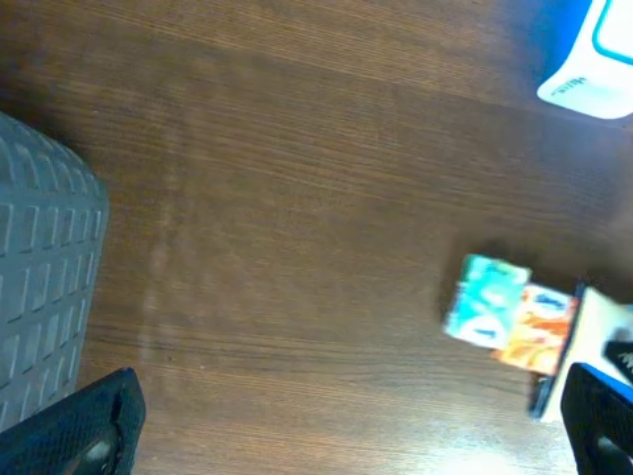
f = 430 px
(1) What planar move lines the claw up with the white scanner near (625,53), no forward motion in mm? No need to be exact. Positive means right and up.
Solution: (213, 56)
(2) What's the z-distance of the white scanner near (625,53) from the camera in mm? No need to be exact.
Solution: 336
